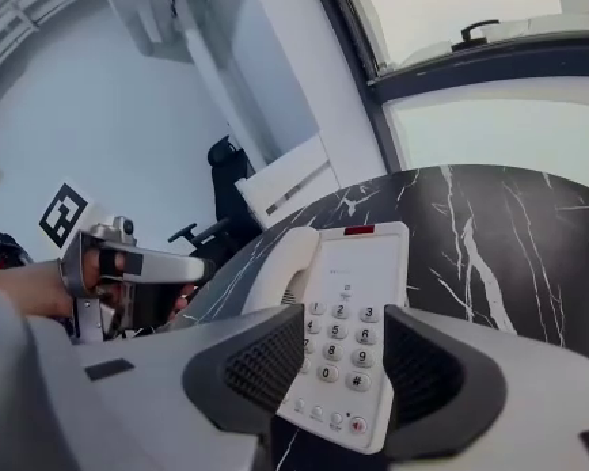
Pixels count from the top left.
Who's farther from the camera here, the keypad at (344, 335) or point (424, 363)? the keypad at (344, 335)
Judging by depth only, is point (467, 145) nearer to the viewer than point (300, 348)? nope
Work out how far point (312, 125) is from the camera's viewpoint. It's 76.2 cm away.
what is distance of point (194, 132) to the camera It's roughly 148.4 cm from the lens.
Checking: how far is point (481, 128) from my camera right now? The camera is 44.8 cm from point (481, 128).
